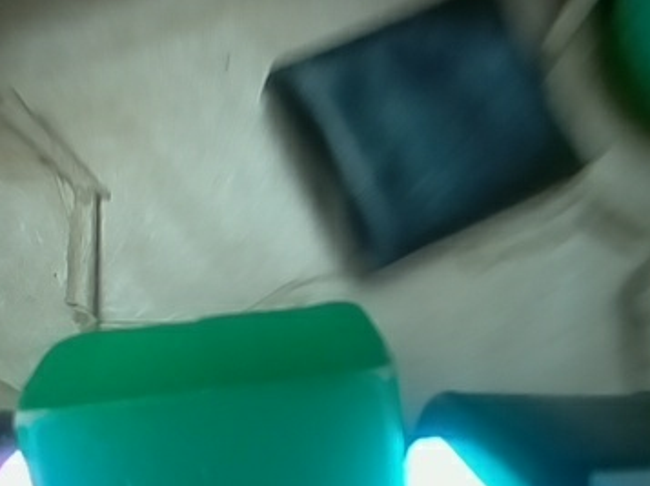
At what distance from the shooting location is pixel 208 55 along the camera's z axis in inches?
5.11

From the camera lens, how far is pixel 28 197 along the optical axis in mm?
121

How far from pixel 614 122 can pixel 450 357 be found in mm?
61

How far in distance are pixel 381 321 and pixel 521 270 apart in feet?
0.103

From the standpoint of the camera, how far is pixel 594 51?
13.5 centimetres

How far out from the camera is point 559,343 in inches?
5.27

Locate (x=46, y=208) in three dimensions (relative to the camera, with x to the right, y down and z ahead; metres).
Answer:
(-0.059, -0.008, 0.122)

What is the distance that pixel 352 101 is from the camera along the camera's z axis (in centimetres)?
11.2

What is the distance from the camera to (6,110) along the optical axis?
0.400ft

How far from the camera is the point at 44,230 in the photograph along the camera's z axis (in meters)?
0.121

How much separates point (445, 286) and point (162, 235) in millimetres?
60

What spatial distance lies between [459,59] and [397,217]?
3.2 centimetres

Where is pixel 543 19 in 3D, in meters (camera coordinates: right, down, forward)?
(0.047, -0.048, 0.137)

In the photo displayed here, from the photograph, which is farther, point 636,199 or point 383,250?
point 636,199

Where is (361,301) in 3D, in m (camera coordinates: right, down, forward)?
(0.008, 0.012, 0.130)

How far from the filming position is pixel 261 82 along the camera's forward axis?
13.1cm

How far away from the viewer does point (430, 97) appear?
0.115 metres

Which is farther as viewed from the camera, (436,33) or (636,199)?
(636,199)

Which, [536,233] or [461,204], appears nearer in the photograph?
[461,204]

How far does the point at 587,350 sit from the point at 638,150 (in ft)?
0.144
